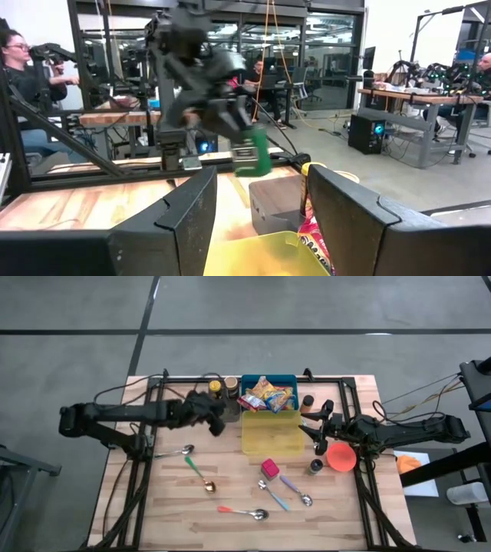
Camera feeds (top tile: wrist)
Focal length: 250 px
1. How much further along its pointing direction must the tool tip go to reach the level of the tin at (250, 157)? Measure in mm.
Something like 255 mm.
